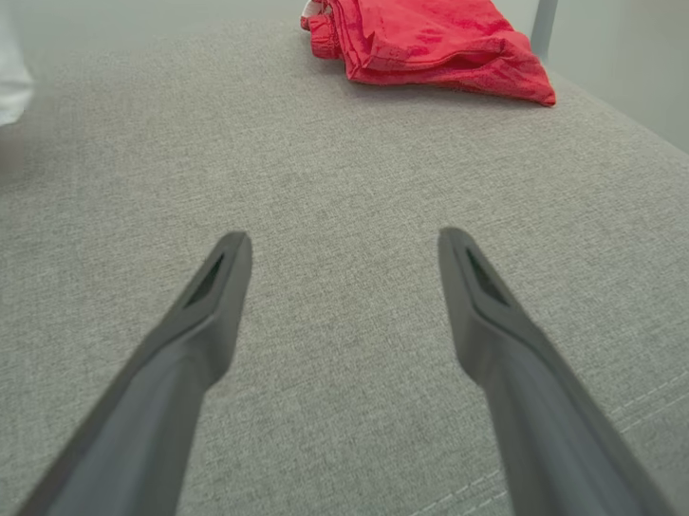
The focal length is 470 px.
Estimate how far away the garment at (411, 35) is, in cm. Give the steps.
Physical span ≈ 16.2 cm
Edges: (301, 20), (532, 53)
Span in the image = √((532 - 301)² + (53 - 20)²) = 233 px
Depth = focal length · physical span / span in the image = 470 · 16.2 / 233 = 32.7 cm
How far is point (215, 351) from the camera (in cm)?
8.2
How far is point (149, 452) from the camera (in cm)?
6.1
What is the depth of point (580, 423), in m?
0.064
